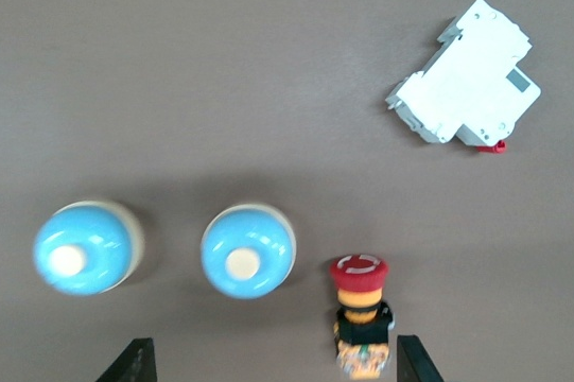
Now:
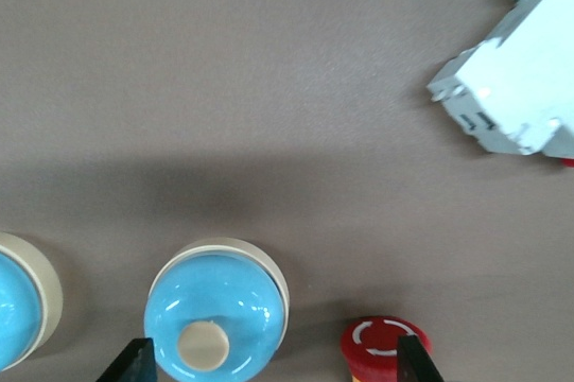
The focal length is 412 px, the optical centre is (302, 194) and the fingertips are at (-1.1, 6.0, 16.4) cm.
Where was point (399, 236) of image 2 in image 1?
[369, 199]
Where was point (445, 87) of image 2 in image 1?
[393, 101]
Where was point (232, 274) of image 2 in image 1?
[260, 222]
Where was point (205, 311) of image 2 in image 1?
[243, 243]
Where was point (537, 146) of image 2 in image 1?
[448, 137]
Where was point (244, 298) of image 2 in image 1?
[268, 237]
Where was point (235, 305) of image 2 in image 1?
[262, 241]
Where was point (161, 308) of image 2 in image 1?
[215, 241]
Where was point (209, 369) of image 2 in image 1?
[246, 278]
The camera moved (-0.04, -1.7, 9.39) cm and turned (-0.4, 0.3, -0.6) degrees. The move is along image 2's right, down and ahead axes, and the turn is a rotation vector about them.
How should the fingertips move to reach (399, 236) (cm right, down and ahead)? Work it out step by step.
Match in image 1: (369, 199)
Lens distortion: small
Corrected for the turn = (369, 199) rotated by (0.4, -0.3, 0.6) degrees = (367, 197)
Disparity in y = 197 - 236 = -39 px
Pixels from centre = 197 - 194 = 3 px
Depth = (focal length * move down - pixels from centre * move ahead) / disparity = (412 * (-1.7) - 3 * 9.39) / (-39) = (-700.4 - 28.17) / (-39) = -728.57 / (-39) = 18.7 cm
Right of the camera = (x - centre x) * depth / focal length = (399 - 302) * 18.7 / 412 = 4.4 cm
Down from the camera = (y - centre y) * depth / focal length = (236 - 194) * 18.7 / 412 = 1.9 cm
Offset = (right, down, depth) - fingertips = (4.4, 1.9, 18.7) - (-1.1, 6.0, 16.4) = (5.5, -4.1, 2.3) cm
Between the fingers? no
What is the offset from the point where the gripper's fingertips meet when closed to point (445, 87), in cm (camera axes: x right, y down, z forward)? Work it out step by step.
Match in image 1: (393, 101)
Lens distortion: small
Corrected for the turn = (393, 101) rotated by (0.4, -0.3, 0.6) degrees = (392, 99)
Disparity in x = 392 - 445 = -53 px
Pixels from centre = 392 - 302 = 90 px
Depth = (focal length * move right - pixels from centre * move ahead) / disparity = (412 * (-0.04) - 90 * 9.39) / (-53) = (-16.48 - 845.1) / (-53) = -861.58 / (-53) = 16.3 cm
Right of the camera = (x - centre x) * depth / focal length = (445 - 302) * 16.3 / 412 = 5.7 cm
Down from the camera = (y - centre y) * depth / focal length = (87 - 194) * 16.3 / 412 = -4.2 cm
Offset = (right, down, depth) - fingertips = (5.7, -4.2, 16.3) - (-1.1, 6.0, 16.4) = (6.8, -10.2, -0.1) cm
Between the fingers? no
